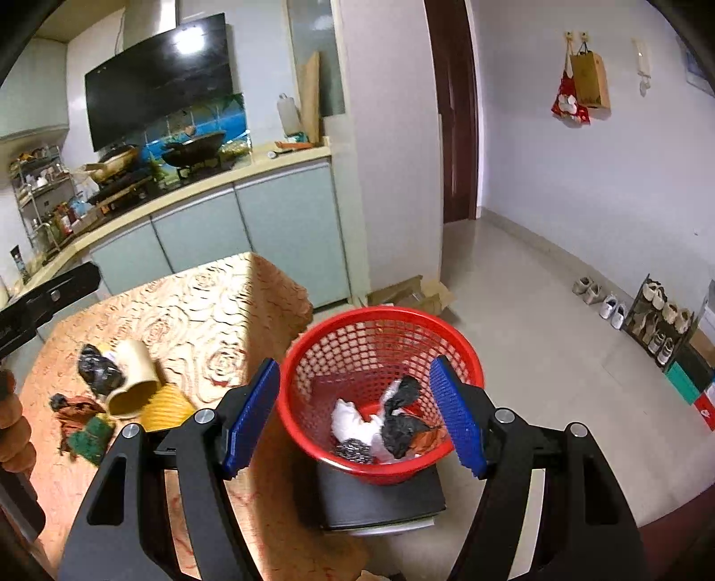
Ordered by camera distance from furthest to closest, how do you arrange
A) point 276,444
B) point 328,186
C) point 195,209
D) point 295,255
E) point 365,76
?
point 295,255 > point 328,186 > point 195,209 > point 365,76 > point 276,444

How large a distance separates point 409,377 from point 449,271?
4.427 feet

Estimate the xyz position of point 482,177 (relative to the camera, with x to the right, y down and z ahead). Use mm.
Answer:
(1056, -965, 1957)

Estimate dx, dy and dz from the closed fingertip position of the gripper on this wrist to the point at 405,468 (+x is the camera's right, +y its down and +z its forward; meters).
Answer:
(0.038, 0.099, 0.051)

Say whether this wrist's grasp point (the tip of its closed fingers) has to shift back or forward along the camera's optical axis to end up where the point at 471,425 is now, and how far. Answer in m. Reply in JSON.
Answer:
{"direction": "back", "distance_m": 0.059}

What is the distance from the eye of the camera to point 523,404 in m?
0.821

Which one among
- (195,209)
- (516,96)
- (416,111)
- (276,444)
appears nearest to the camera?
(276,444)

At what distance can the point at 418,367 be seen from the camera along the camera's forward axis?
0.357 metres

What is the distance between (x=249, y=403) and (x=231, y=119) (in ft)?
5.162

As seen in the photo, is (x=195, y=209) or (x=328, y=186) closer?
(x=195, y=209)

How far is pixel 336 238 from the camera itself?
1.174 meters

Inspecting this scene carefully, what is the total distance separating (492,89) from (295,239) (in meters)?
1.822

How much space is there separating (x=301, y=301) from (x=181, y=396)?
0.433m

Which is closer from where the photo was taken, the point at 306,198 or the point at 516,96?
the point at 306,198

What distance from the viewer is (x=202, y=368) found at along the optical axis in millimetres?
277

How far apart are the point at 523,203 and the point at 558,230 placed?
0.352 metres

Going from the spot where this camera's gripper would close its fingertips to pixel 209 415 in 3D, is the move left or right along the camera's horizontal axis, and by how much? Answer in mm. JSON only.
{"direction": "left", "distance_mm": 45}

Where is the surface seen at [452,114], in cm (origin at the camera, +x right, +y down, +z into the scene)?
(71.2, -130.9, 160.3)

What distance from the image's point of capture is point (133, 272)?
874 millimetres

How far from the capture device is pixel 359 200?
33.75 inches

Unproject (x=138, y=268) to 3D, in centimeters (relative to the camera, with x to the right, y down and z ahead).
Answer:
(-89.5, -10.6, 87.7)

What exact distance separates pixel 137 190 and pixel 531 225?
238.7 cm

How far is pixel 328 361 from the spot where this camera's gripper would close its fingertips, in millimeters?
217

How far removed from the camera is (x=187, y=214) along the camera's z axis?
869mm

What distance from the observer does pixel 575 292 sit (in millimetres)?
1221

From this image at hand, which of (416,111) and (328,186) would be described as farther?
(328,186)

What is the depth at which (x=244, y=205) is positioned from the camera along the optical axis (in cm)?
94.6
